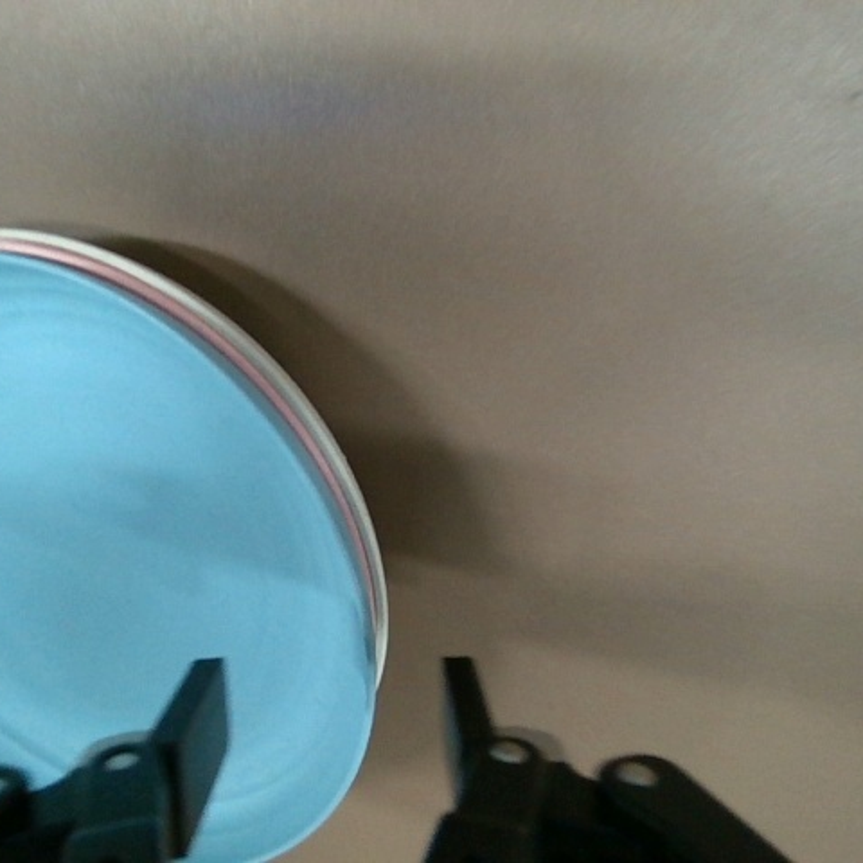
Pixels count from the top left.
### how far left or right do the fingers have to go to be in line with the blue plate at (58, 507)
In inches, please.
3.5in left or so.

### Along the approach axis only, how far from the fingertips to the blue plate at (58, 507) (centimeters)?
5.8cm more.

